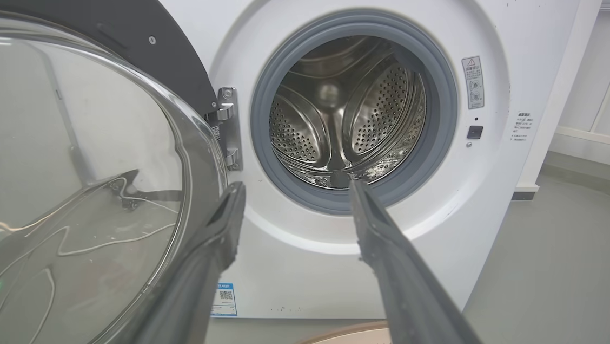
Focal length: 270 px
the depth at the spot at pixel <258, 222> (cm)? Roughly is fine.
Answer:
Approximately 51 centimeters
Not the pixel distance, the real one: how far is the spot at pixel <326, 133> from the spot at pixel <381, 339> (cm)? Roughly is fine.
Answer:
Approximately 56 centimeters
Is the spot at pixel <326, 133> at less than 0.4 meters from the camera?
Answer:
No
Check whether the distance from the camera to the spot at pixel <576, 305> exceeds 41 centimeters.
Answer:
Yes
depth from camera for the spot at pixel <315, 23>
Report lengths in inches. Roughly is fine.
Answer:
Approximately 15 inches
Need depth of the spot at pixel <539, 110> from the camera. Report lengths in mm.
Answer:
Approximately 413 millimeters
